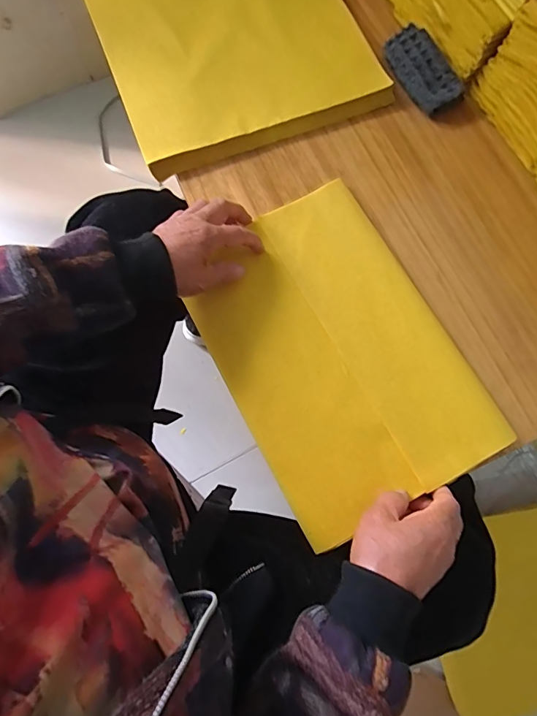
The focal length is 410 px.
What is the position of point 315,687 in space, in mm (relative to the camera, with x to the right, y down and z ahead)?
(32, 222, 281)

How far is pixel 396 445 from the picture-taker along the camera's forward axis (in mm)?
391

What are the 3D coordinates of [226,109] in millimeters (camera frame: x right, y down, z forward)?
(-47, -281, 463)

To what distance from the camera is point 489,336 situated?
1.397 ft

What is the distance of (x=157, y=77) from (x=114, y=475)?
0.431 m

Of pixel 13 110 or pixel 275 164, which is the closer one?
pixel 275 164

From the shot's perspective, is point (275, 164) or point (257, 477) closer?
point (275, 164)

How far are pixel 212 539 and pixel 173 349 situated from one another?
1.655 feet

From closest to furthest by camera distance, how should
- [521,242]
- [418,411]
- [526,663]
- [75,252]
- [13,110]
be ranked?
1. [75,252]
2. [418,411]
3. [521,242]
4. [526,663]
5. [13,110]

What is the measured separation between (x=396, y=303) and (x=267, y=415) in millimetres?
174

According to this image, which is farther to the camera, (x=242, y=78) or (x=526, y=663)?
(x=526, y=663)

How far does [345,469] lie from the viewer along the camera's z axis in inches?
15.11

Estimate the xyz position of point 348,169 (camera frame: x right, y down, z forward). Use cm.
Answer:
(9.0, -21.4, 46.8)

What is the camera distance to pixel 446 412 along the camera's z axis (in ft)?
1.302

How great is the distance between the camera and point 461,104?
1.613 ft

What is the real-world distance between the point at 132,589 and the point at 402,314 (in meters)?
0.331

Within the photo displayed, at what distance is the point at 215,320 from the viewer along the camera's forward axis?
1.368 ft

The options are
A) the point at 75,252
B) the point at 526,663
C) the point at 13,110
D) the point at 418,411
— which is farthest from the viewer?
the point at 13,110

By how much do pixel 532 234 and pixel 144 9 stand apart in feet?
1.695

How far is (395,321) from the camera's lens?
41.7cm

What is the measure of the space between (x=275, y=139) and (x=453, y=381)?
328mm

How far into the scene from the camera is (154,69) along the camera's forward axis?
18.17 inches

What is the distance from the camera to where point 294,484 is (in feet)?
1.263
